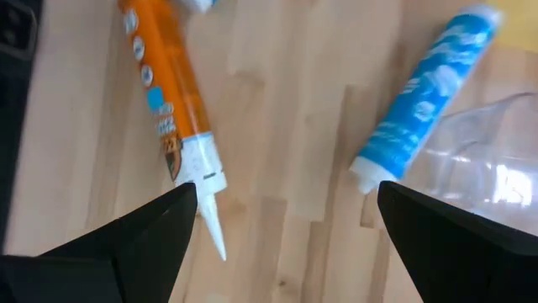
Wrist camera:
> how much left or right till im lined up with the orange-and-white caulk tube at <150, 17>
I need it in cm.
Left by 11 centimetres
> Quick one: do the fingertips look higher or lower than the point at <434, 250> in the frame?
Higher
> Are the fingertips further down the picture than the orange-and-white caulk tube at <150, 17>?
Yes
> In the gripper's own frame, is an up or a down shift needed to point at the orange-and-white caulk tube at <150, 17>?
Up
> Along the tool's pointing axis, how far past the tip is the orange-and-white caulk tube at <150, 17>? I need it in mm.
164 millimetres
